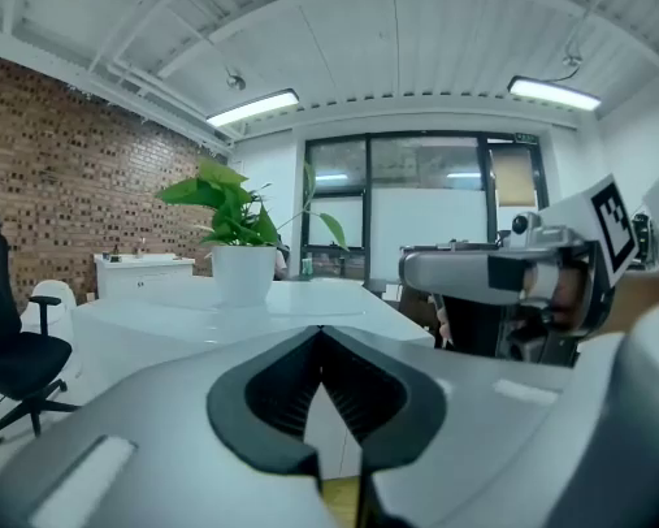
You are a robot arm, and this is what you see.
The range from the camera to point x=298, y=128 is 235.9cm.
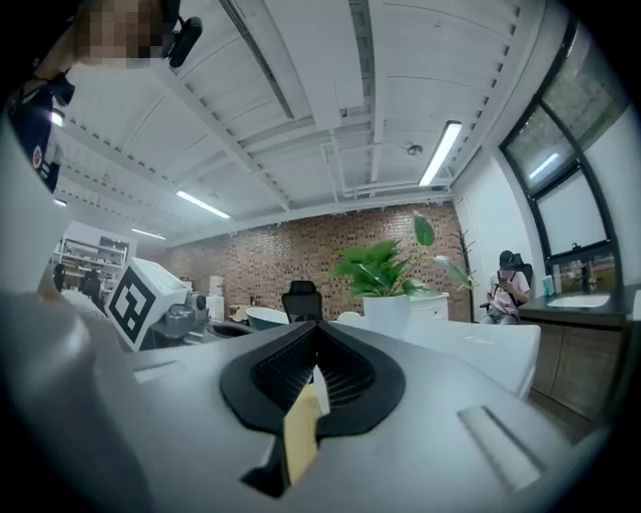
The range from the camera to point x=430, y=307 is 178.2cm.
